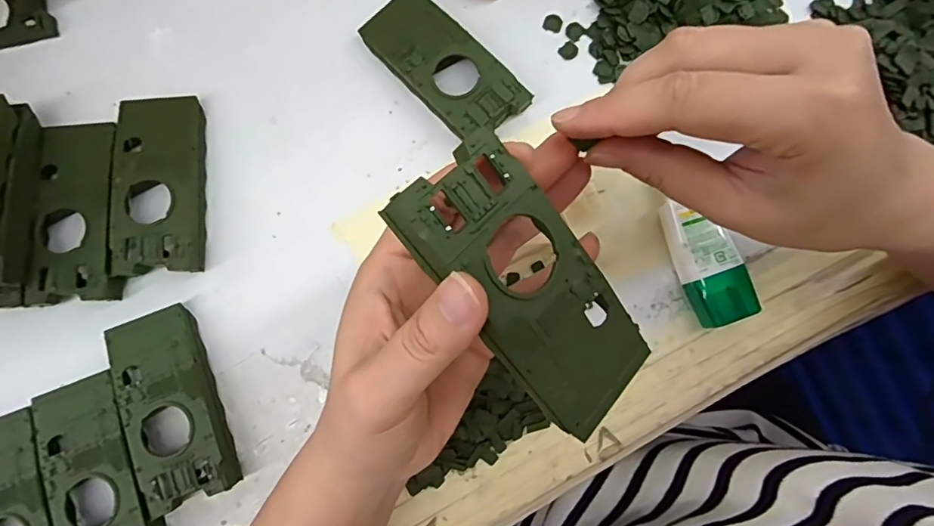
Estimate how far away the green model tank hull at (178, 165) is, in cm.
29.9
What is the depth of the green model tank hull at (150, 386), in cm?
28.6
